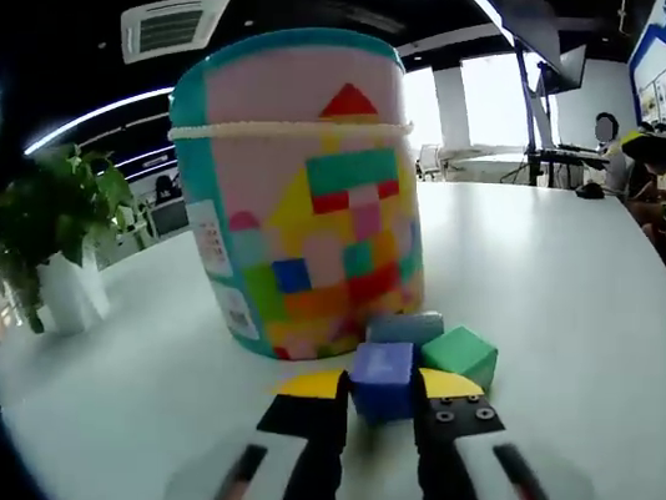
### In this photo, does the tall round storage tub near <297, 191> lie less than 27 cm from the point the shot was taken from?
Yes.

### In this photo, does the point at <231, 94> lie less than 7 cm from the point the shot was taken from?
No.

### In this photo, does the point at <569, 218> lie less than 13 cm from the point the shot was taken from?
No.

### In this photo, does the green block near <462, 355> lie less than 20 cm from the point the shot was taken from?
Yes.

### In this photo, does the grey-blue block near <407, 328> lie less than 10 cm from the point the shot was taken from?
No.

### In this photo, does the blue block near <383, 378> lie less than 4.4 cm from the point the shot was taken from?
No.

